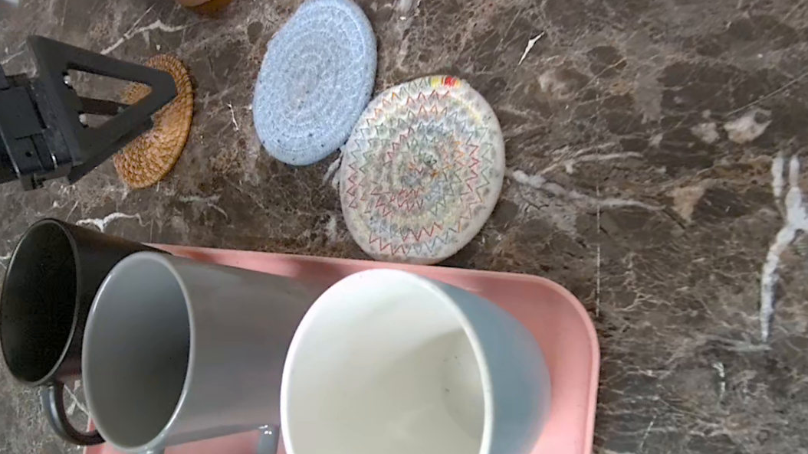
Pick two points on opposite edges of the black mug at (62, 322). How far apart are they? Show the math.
Real size ≈ 9.9 cm
Edges: (42, 404), (86, 228)
Size in pixels = √((86 - 42)² + (404 - 228)²) = 181 px
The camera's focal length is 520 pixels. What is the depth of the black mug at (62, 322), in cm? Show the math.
Distance from the camera = focal length × real size / size in pixels = 520 × 9.9 / 181 = 28.4 cm
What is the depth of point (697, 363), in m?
0.217
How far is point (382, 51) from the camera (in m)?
0.324
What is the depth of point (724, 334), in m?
0.213
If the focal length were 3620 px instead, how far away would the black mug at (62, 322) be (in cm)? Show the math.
Distance from the camera = focal length × real size / size in pixels = 3620 × 9.9 / 181 = 198.0 cm
